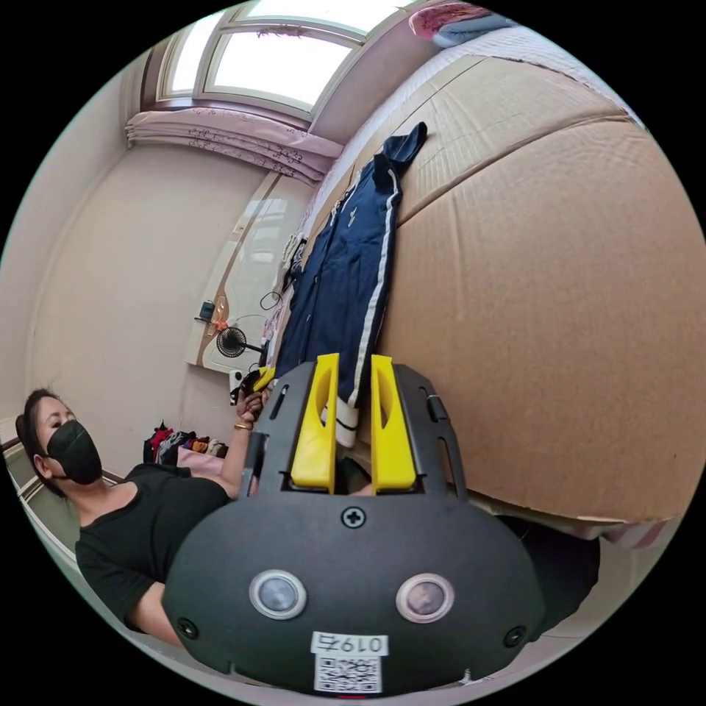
Camera distance of pixel <370, 190>? Use a full sentence.
The estimated depth of pixel <370, 190> from the camera is 419 millimetres.
What's the additional depth of pixel <193, 324> compared with pixel <363, 330>? Use a full sentence.
In this image, pixel <193, 324> is behind pixel <363, 330> by roughly 1296 millimetres.
Is pixel <179, 407> in front of pixel <314, 459>, as seen from the camera? Return a boolean.
false
Quick one: depth of pixel <442, 299>? Use a full sentence.
From the viewpoint of this photo, pixel <442, 299> is 184 millimetres away.
Pixel <363, 330> and pixel <179, 407>: distance? Use a full sentence.
Measured point to point, pixel <363, 330> and pixel <179, 407> are 2113 millimetres apart.
